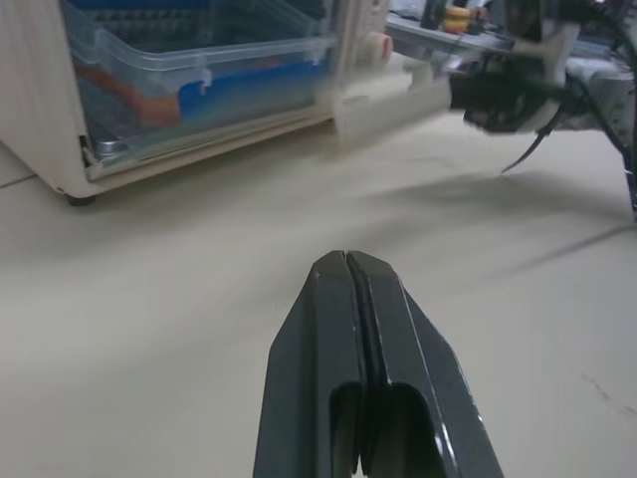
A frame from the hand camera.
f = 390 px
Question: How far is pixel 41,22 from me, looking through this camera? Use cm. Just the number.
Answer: 18.2

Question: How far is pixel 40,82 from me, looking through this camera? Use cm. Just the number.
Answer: 20.1

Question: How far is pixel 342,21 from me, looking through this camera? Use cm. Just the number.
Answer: 36.1

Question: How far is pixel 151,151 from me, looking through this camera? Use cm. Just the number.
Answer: 24.4

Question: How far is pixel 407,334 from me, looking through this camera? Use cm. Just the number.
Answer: 6.5

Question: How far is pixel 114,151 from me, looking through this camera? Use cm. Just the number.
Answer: 23.0

